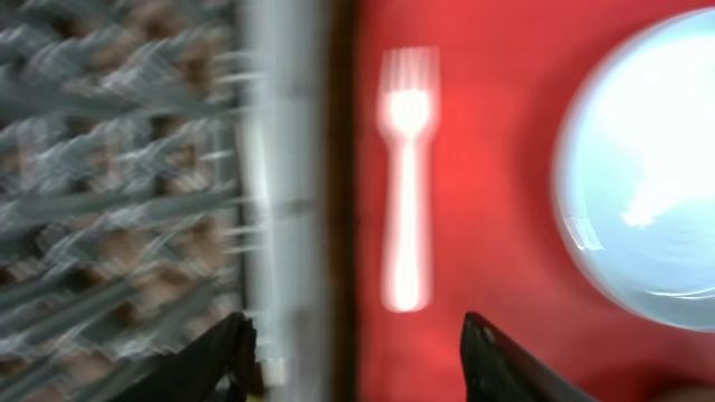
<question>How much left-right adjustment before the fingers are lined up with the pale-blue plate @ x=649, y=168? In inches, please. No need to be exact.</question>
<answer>right: 7</answer>
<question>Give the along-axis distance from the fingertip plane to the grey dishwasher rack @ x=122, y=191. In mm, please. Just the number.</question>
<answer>121</answer>
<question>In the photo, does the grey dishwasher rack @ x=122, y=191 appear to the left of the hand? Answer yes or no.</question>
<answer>yes</answer>
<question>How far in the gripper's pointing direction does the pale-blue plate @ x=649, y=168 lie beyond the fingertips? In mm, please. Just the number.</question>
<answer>137</answer>
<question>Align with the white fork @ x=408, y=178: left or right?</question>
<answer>right</answer>
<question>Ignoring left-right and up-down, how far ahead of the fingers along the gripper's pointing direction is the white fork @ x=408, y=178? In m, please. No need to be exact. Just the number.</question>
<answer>0.13</answer>
